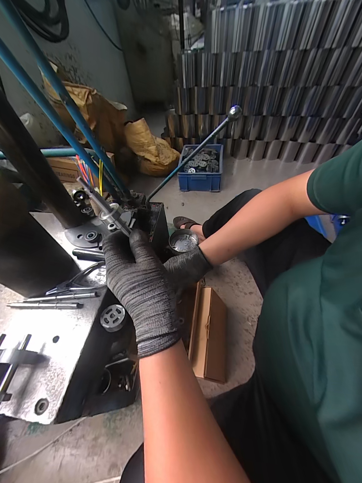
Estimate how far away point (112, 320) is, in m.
0.401
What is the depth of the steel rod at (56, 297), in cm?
41.9
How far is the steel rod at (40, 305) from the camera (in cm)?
41.0
